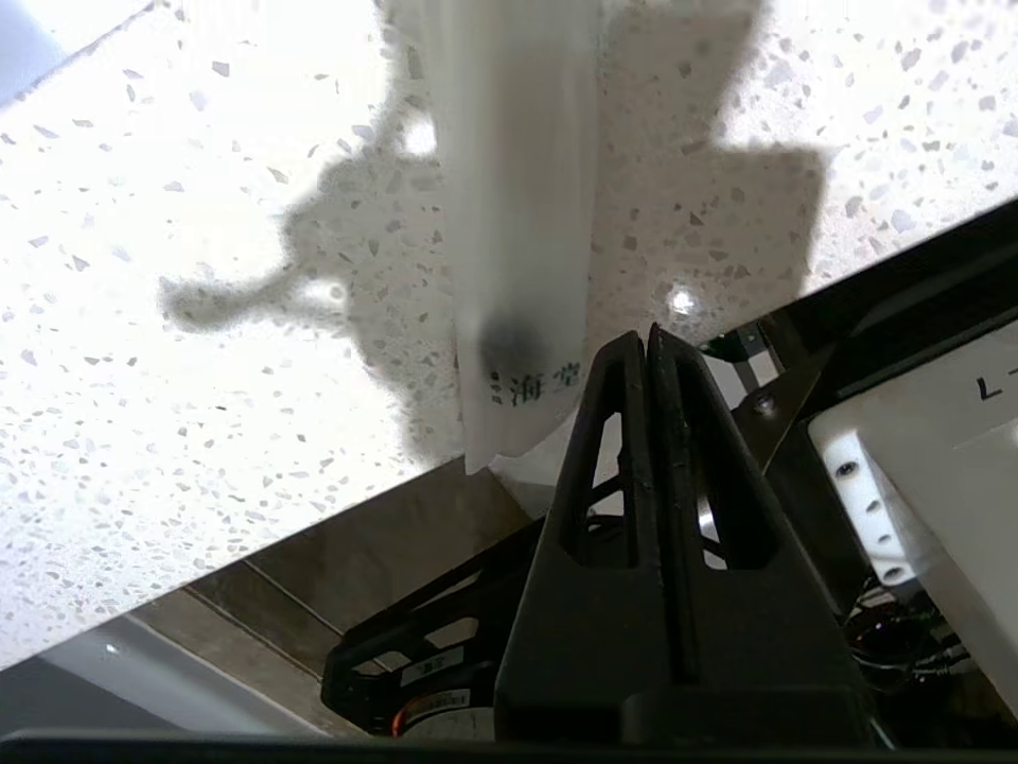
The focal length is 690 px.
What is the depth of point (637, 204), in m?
0.16
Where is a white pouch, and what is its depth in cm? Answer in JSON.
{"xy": [510, 49], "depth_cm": 13.5}
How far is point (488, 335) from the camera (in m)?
0.16
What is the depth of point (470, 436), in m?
0.18
